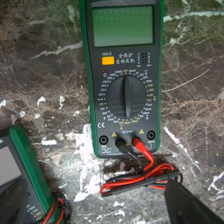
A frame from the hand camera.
In this camera frame, the fingers aim at the dark green multimeter at 124,72 once they move up.
The depth at the dark green multimeter at 124,72 is 153 millimeters.
Measured left/right from the fingertips, the dark green multimeter at 124,72 sits 31 millimeters to the right.
